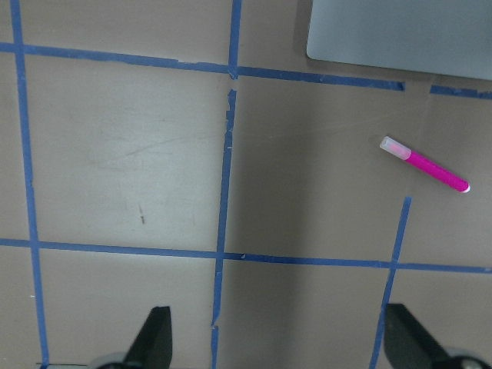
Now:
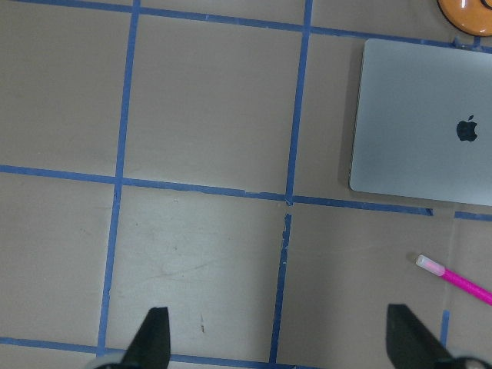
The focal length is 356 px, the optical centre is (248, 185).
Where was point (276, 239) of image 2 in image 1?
[219, 120]
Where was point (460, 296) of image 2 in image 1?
[424, 181]
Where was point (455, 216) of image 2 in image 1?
[431, 91]
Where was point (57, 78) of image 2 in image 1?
out of view
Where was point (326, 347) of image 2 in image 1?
[276, 235]
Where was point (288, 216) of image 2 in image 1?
[232, 92]
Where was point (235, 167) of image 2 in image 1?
[164, 30]
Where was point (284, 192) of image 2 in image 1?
[226, 62]
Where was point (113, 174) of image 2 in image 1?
[11, 41]
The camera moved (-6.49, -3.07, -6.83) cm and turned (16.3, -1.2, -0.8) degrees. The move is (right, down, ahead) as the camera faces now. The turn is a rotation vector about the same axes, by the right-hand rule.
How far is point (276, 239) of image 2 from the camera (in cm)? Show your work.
In image 1: (219, 120)
Lens distortion: small
Without the rotation = (219, 120) rotated by (-16.3, 1.2, 0.8) degrees = (227, 222)
Disparity in x = 227 - 276 = -49 px
Pixels from centre = 227 - 248 = -21 px
Depth = (focal length * move right - pixels from centre * move ahead) / disparity = (356 * (-6.49) - (-21) * (-6.83)) / (-49) = (-2310.44 - 143.43) / (-49) = -2453.87 / (-49) = 50.1 cm
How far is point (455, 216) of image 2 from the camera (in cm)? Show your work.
In image 1: (431, 91)
Lens distortion: small
Without the rotation = (431, 91) rotated by (-16.3, 1.2, 0.8) degrees = (435, 196)
Disparity in x = 435 - 455 = -20 px
Pixels from centre = 435 - 248 = 187 px
Depth = (focal length * move right - pixels from centre * move ahead) / disparity = (356 * (-6.49) - 187 * (-6.83)) / (-20) = (-2310.44 - (-1277.21)) / (-20) = -1033.23 / (-20) = 51.7 cm
